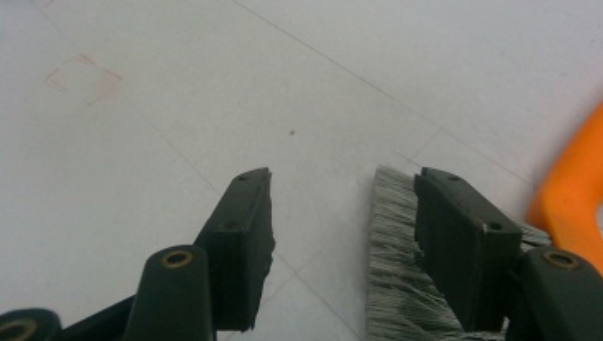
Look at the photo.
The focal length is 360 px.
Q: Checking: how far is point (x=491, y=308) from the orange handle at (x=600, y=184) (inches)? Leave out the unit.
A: 3.8
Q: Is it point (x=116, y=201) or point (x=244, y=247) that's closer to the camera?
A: point (x=244, y=247)
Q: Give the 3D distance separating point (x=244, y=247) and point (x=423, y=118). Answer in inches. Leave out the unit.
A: 5.0
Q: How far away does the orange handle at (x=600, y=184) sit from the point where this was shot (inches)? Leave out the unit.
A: 5.1
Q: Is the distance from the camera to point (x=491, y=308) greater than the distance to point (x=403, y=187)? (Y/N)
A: N
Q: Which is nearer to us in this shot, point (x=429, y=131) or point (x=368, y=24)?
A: point (x=429, y=131)
